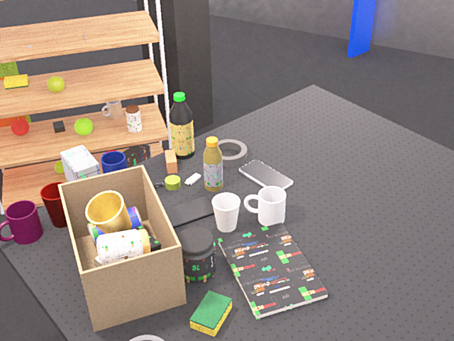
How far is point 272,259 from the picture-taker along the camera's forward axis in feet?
4.273

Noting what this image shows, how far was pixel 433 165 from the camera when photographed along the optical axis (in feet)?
5.299

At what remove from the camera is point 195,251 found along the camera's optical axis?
1208mm

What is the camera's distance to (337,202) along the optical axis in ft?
4.885

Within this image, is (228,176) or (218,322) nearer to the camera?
(218,322)

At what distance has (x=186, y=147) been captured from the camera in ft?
5.367

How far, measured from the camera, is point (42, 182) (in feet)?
8.667

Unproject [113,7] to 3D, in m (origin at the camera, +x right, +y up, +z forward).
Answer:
(-0.910, 1.310, 4.544)

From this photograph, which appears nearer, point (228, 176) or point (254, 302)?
point (254, 302)

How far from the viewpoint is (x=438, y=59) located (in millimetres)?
3668

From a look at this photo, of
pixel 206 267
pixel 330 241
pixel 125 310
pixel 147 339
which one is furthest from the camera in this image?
pixel 330 241

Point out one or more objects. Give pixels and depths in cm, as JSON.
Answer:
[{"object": "cup", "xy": [226, 217], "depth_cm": 136.2}, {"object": "jar", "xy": [122, 246], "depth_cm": 111.9}]

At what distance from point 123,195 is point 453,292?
0.785 metres

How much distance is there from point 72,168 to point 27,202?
0.487 feet

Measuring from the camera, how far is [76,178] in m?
1.367

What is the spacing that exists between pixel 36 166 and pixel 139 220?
1590 mm

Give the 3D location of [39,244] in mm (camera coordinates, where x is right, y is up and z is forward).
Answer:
(-458, -179, 1379)

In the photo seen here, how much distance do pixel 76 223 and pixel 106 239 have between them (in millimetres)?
274
